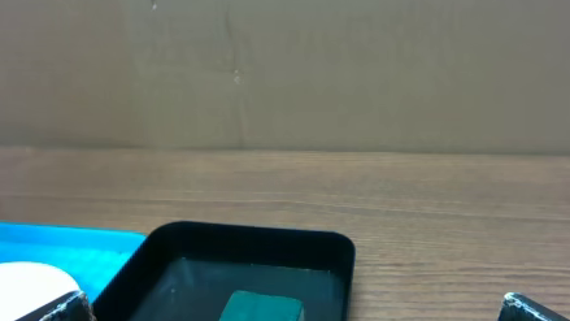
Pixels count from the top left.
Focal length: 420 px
Compute the depth of the spot at (x=98, y=320) in camera coordinates. Give it in centimeters.
=> 30.9
If I'm looking through this camera, how far away is the spot at (x=199, y=117)? Give it in centimeters.
=> 65.3
Give the depth of the spot at (x=8, y=179) relative to the camera. Give it in centimeters.
=> 61.0
